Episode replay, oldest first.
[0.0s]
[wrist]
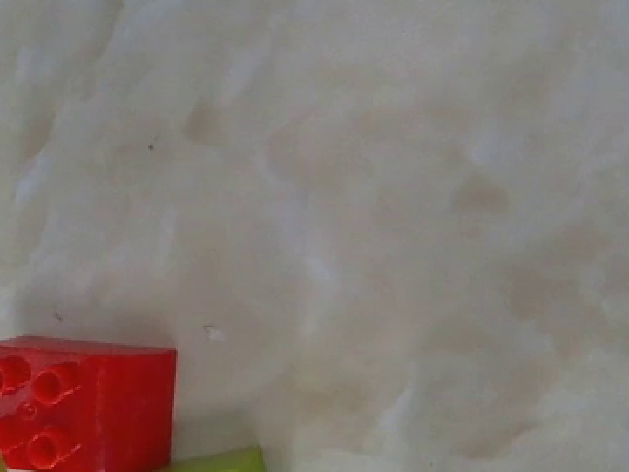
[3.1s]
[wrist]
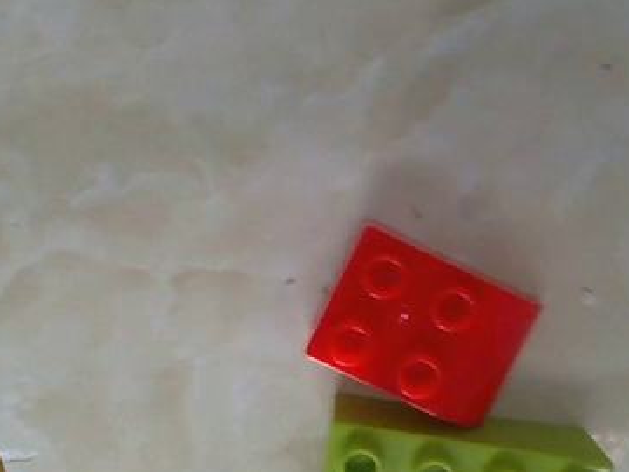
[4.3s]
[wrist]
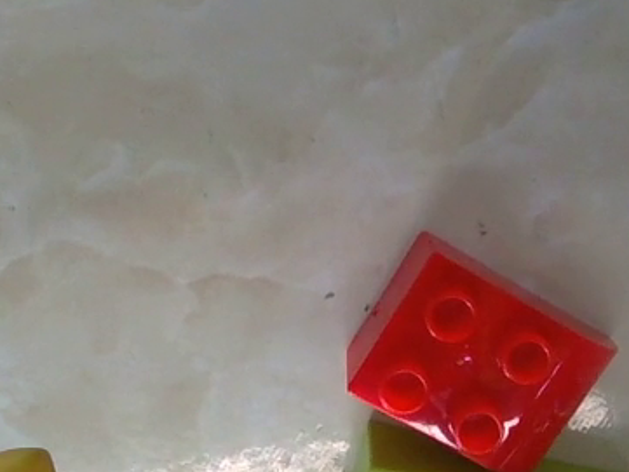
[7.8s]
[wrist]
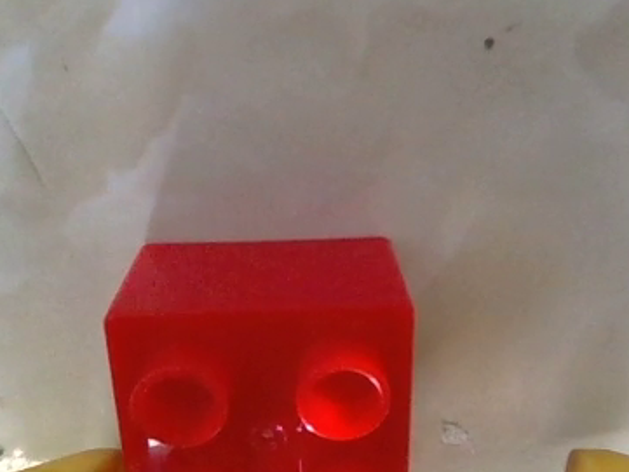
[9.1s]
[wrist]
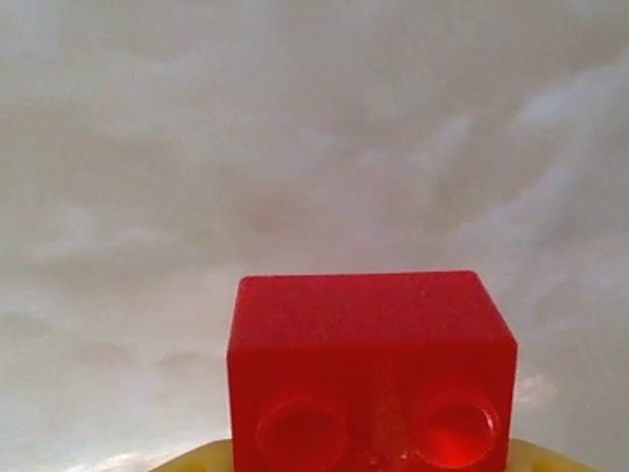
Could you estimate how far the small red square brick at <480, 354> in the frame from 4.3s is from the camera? 126 mm.
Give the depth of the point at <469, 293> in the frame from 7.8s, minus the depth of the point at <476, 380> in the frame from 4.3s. -36 mm.
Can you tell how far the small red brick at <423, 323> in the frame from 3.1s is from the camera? 145 mm.
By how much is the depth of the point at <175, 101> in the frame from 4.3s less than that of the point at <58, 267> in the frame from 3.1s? 32 mm.
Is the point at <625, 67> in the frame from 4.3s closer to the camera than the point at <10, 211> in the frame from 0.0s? Yes.
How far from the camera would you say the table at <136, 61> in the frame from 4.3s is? 136 mm.
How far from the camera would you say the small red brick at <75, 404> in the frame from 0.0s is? 177 mm.
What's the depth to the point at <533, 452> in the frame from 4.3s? 133 mm.
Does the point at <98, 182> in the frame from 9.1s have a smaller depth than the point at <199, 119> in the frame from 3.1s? Yes.
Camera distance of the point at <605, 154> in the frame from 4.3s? 136 mm.
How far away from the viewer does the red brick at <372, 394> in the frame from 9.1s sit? 76 mm.
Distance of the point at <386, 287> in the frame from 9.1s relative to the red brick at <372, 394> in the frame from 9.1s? 16 mm.
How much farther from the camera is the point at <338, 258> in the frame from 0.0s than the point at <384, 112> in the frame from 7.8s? 104 mm.
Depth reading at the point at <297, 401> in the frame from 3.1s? 170 mm.
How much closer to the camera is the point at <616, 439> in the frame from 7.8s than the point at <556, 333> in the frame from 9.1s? 31 mm.
